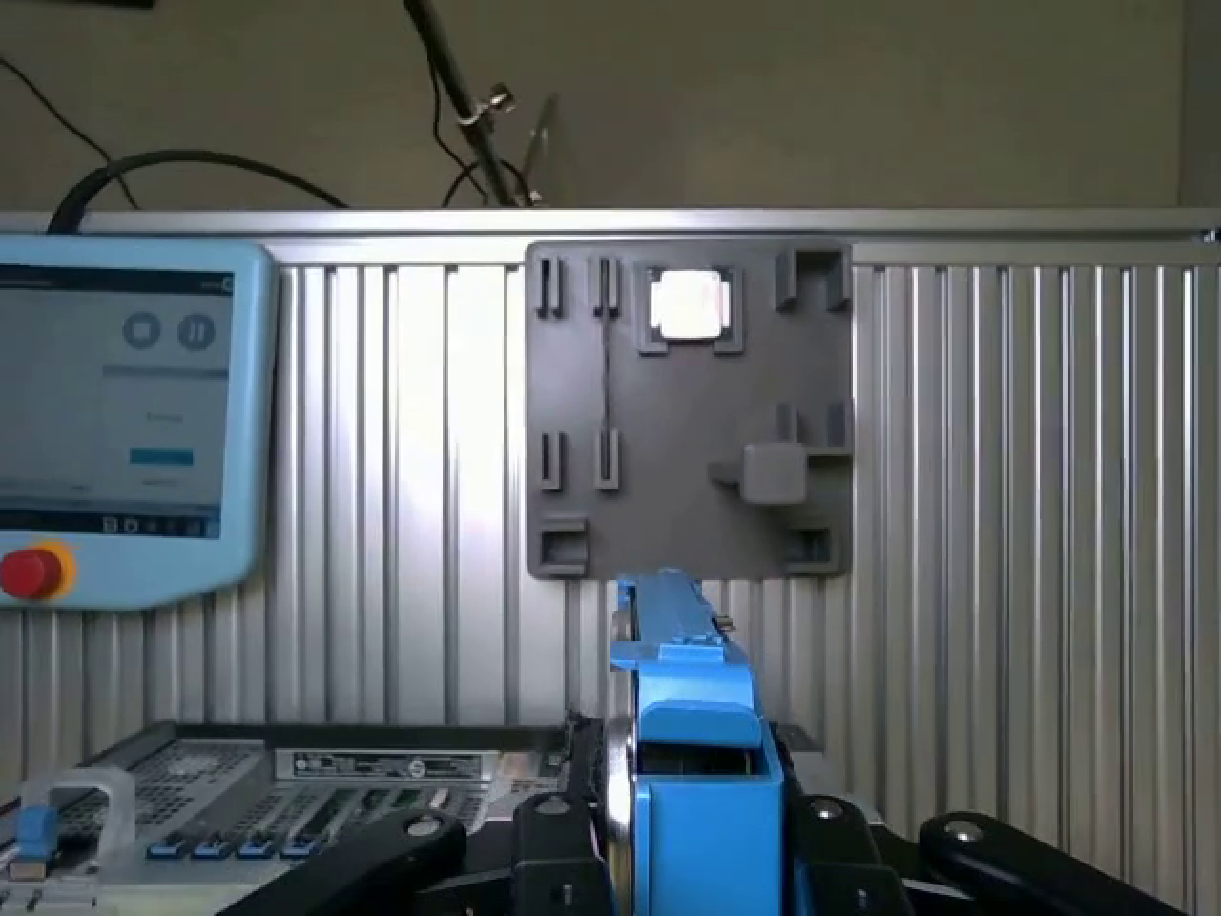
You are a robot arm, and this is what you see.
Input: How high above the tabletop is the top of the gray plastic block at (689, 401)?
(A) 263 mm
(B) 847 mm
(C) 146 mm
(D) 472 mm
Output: C
